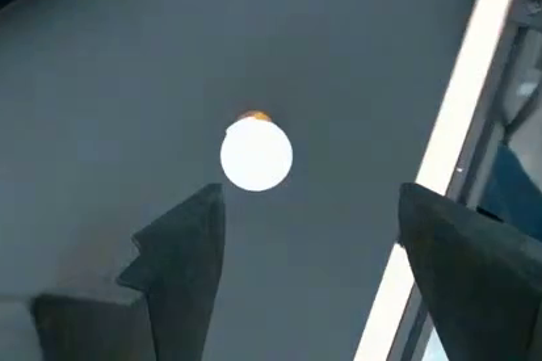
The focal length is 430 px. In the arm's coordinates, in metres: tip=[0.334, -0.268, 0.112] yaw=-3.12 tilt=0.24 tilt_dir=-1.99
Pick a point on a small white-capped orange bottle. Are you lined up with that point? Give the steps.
Small white-capped orange bottle: pixel (256, 155)
Where the gripper would land: (284, 164)
Gap right in the picture ≈ -0.010 m
Gap up in the picture ≈ 0.003 m
Picture right, in the arm's axes = (cos(yaw), sin(yaw)) = (cos(-3.12), sin(-3.12)) = (-1.000, -0.022)
Picture up, in the arm's axes = (-sin(yaw), cos(yaw)) = (0.022, -1.000)
Move = gap right · picture right + gap up · picture up = -0.010 · (-1.000, -0.022) + 0.003 · (0.022, -1.000) = (0.010, -0.003) m
New position = tip + move = (0.334, -0.268) + (0.010, -0.003) = (0.344, -0.271) m
Distance to move = √(0.010² + (-0.003)²) = 0.010 m
Lined up (within 0.02 m)? 0.010 < 0.02, so yes
